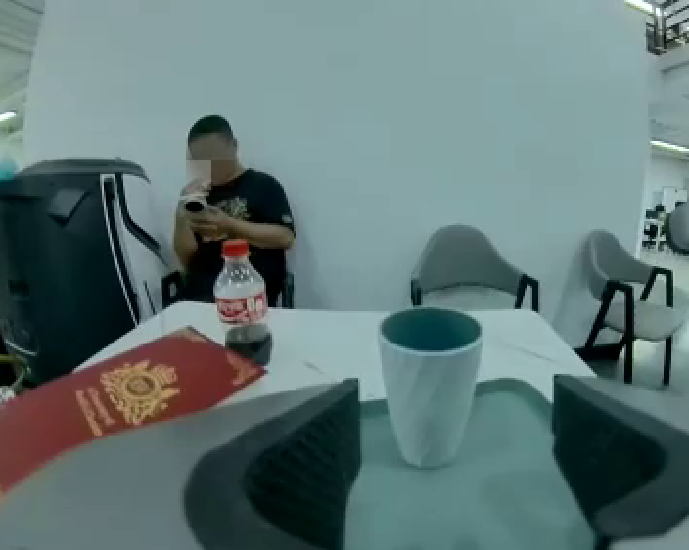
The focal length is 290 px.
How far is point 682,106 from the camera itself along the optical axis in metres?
1.737

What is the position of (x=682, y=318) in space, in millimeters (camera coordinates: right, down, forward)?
(1477, 271, 776)

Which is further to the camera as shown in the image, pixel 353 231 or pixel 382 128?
pixel 353 231

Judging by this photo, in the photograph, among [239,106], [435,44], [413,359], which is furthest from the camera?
[239,106]

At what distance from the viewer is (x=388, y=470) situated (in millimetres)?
240

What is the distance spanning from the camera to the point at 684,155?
10.384ft

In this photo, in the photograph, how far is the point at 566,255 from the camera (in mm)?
1176

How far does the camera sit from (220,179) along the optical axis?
46.85 inches

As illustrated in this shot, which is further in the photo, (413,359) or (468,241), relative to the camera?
(468,241)

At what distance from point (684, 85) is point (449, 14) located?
3.205 m

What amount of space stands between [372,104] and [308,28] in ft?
1.527

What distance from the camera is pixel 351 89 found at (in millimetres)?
1136

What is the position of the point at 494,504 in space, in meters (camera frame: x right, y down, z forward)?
(0.100, 0.185, 0.185)

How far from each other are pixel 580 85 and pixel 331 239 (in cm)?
140.9

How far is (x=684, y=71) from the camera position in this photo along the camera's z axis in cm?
126.0

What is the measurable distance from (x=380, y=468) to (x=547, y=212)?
1.349 meters

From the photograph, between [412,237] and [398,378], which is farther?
[412,237]

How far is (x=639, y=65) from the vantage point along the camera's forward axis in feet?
2.557

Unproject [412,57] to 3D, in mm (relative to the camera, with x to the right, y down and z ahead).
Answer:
(227, -922, 1045)

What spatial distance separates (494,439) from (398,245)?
43.48 inches

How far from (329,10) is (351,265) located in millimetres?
1148

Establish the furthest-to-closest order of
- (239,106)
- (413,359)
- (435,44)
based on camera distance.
(239,106) → (435,44) → (413,359)

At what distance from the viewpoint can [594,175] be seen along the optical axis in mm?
1029
